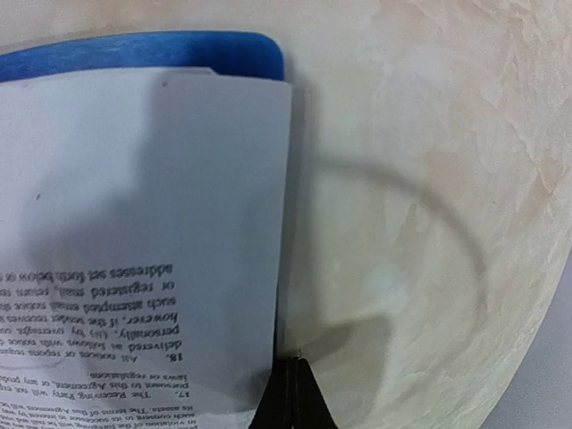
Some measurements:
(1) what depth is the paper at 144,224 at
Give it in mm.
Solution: 58 mm
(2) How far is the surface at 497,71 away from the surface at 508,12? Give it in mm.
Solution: 31 mm
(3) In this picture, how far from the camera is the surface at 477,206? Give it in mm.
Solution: 103 mm
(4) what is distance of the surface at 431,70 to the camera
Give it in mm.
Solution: 78 mm
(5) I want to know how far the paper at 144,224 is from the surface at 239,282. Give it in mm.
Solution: 26 mm
